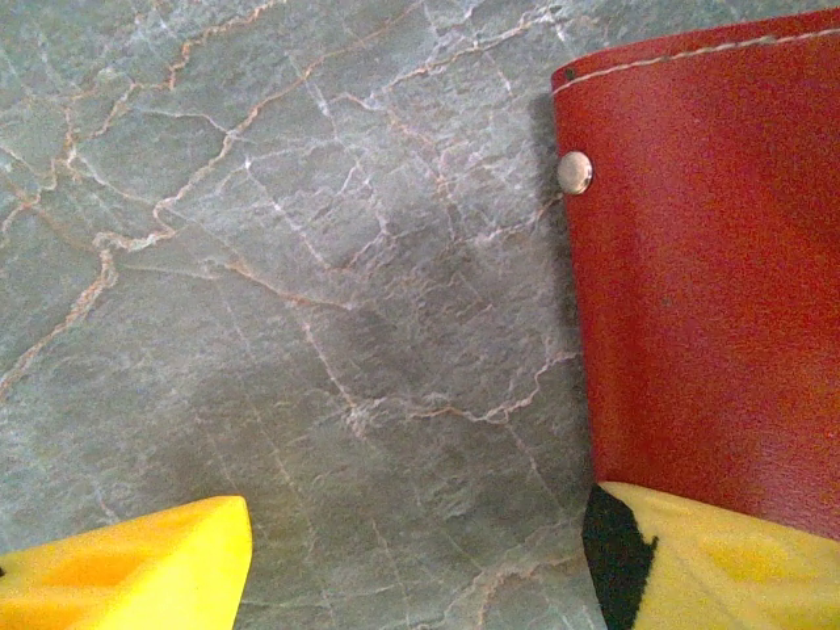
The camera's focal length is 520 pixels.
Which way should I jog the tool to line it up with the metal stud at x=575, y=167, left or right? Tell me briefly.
The answer is right.
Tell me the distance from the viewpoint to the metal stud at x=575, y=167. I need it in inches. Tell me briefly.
Approximately 3 in.
